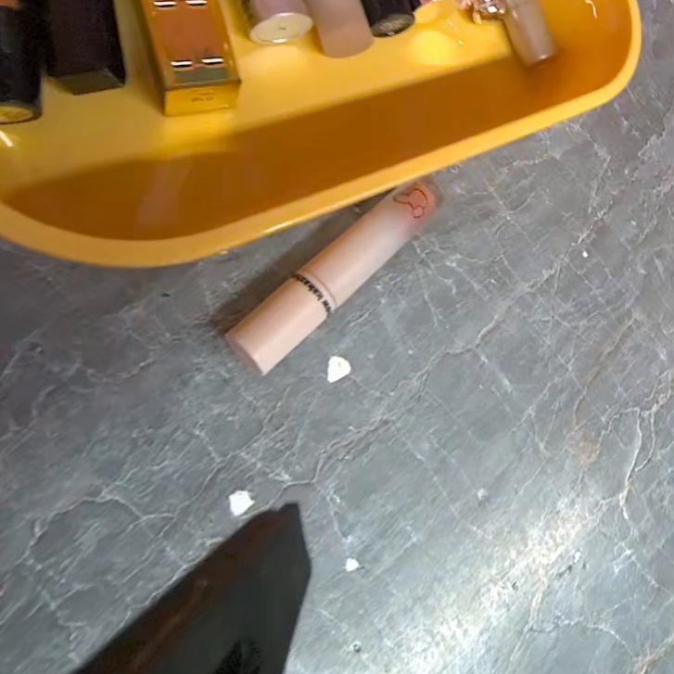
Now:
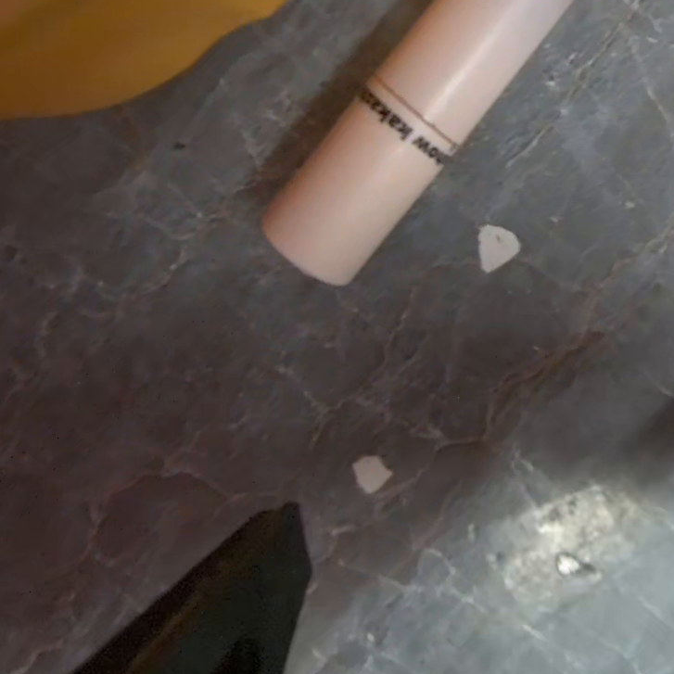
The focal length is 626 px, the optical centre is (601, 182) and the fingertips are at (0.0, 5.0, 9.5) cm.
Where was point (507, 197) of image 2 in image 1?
[347, 342]
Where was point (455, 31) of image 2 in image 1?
[349, 253]
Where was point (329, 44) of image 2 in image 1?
[265, 252]
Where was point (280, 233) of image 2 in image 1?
[244, 339]
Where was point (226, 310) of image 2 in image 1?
[170, 393]
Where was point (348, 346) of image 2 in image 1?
[242, 420]
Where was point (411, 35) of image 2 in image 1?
[323, 253]
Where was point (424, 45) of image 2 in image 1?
[332, 257]
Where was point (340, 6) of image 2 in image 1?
[276, 235]
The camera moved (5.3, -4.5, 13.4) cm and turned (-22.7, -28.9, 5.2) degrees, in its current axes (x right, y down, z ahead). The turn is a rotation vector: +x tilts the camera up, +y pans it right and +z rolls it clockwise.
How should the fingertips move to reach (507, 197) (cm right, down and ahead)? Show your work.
In image 1: (347, 342)
Lens distortion: small
Corrected for the turn = (347, 342) rotated by (22.7, 28.9, -5.2) degrees = (684, 89)
Disparity in x = 684 - 507 = 177 px
Pixels from centre = 684 - 601 = 83 px
Depth = (focal length * move right - pixels from centre * move ahead) / disparity = (626 * 5.3 - 83 * 13.4) / 177 = (3317.8 - 1112.2) / 177 = 2205.6 / 177 = 12.5 cm
Right of the camera = (x - centre x) * depth / focal length = (507 - 601) * 12.5 / 626 = -1.9 cm
Down from the camera = (y - centre y) * depth / focal length = (197 - 182) * 12.5 / 626 = 0.3 cm
Offset = (right, down, depth) - fingertips = (-1.9, 0.3, 12.5) - (0.0, 5.0, 9.5) = (-1.9, -4.7, 3.0) cm
Would the fingertips close on that exact spot? no
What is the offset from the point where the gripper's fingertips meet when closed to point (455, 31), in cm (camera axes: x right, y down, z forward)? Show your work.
In image 1: (349, 253)
Lens distortion: small
Corrected for the turn = (349, 253) rotated by (22.7, 28.9, -5.2) degrees = (674, 6)
Disparity in x = 674 - 455 = 219 px
Pixels from centre = 674 - 601 = 73 px
Depth = (focal length * move right - pixels from centre * move ahead) / disparity = (626 * 5.3 - 73 * 13.4) / 219 = (3317.8 - 978.2) / 219 = 2339.6 / 219 = 10.7 cm
Right of the camera ≈ -2.5 cm
Down from the camera ≈ -2.4 cm
Offset = (right, down, depth) - fingertips = (-2.5, -2.4, 10.7) - (0.0, 5.0, 9.5) = (-2.5, -7.4, 1.2) cm
Would the fingertips close on that exact spot? no
